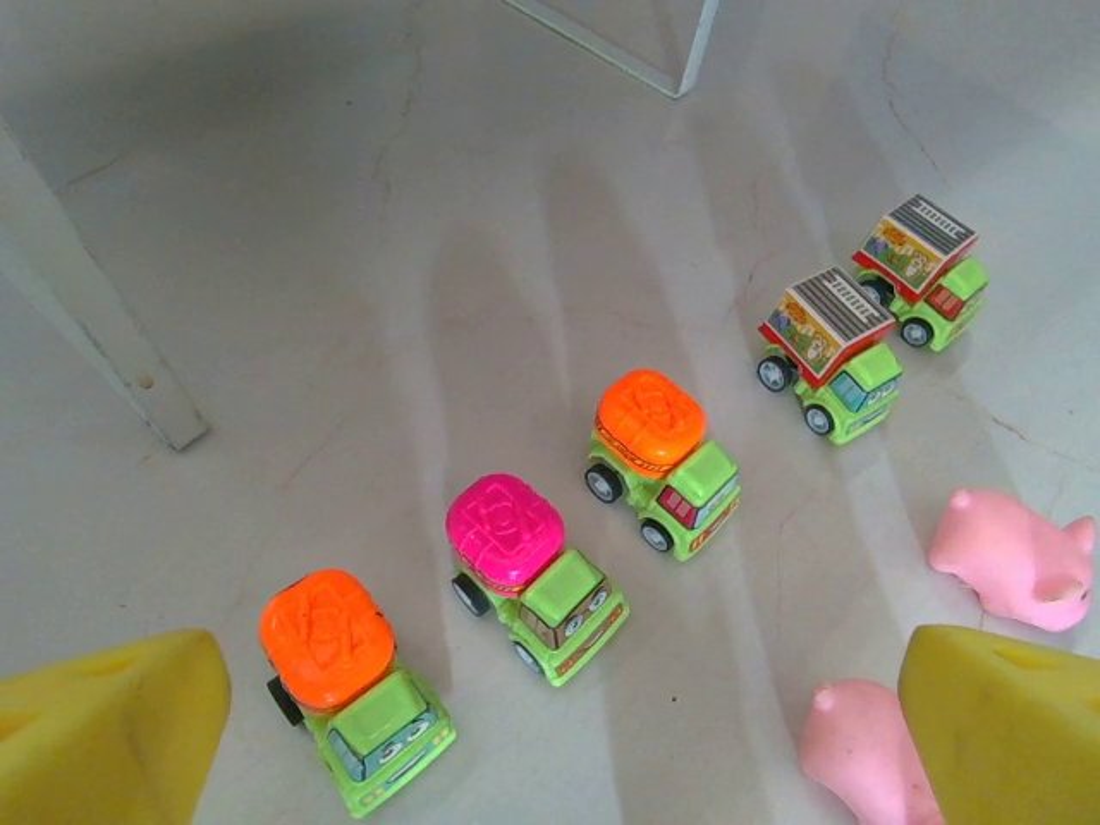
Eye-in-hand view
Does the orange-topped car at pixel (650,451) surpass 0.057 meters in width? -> nope
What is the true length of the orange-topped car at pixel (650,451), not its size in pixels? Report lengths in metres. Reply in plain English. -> I'd put the orange-topped car at pixel (650,451) at 0.050 meters.
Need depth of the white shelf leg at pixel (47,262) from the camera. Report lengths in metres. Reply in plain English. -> I'd estimate 0.141 meters.
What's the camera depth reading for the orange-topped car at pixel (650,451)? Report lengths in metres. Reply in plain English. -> The depth is 0.187 meters.
